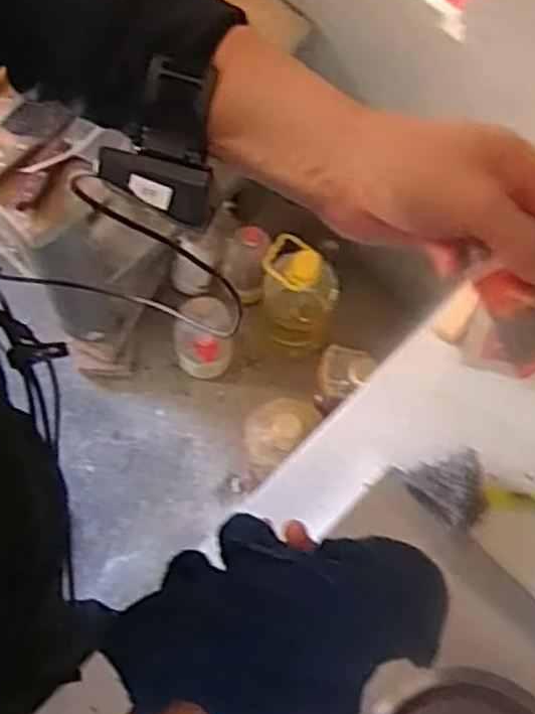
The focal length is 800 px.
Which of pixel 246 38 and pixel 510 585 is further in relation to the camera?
pixel 510 585

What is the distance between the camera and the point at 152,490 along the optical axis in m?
1.615

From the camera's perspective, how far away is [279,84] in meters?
0.408

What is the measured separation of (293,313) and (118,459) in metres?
0.477

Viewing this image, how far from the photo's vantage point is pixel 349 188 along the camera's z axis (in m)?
0.412

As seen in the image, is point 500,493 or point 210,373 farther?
point 210,373

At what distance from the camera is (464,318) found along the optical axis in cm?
88.3

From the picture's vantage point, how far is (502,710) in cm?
72.6

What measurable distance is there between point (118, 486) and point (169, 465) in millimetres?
112

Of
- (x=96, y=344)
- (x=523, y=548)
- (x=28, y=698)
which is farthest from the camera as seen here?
(x=96, y=344)

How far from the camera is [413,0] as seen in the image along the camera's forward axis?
3.611 ft

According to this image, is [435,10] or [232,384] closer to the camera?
[435,10]

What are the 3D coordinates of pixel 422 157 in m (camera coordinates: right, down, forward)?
(0.078, -0.100, 0.399)

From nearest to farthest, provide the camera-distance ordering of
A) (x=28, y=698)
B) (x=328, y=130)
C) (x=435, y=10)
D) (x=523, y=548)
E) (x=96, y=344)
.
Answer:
(x=328, y=130) < (x=28, y=698) < (x=523, y=548) < (x=435, y=10) < (x=96, y=344)

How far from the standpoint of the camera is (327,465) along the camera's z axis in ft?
2.826

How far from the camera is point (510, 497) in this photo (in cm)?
82.6

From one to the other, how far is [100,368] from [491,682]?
114.7 centimetres

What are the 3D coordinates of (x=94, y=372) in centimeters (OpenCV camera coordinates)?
(-37.9, 3.3, 172.9)

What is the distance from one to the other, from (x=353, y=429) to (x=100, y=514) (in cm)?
88.4

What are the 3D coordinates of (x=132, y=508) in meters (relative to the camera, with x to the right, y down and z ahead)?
(-0.271, 0.302, 1.593)

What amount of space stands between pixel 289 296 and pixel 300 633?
1.266 meters

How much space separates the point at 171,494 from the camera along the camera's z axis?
63.27 inches

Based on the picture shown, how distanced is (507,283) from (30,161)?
89.7 cm
